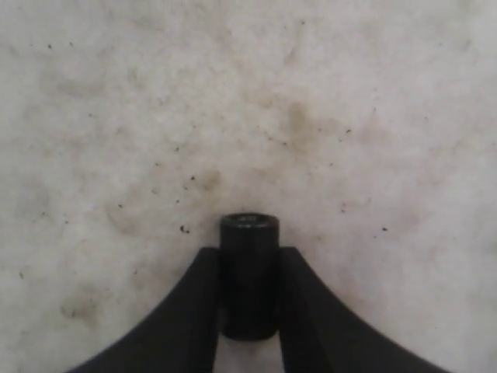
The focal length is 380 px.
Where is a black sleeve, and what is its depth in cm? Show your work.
Pixel: (249, 273)
Edges: (249, 213), (249, 340)
Size in pixels = 340 - 213 = 127 px
Actual size ~ 3.5 cm
Depth = focal length * actual size / size in pixels = 380 * 3.5 / 127 = 10.5 cm
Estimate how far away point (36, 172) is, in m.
0.12
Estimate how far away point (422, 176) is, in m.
0.12
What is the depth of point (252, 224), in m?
0.10
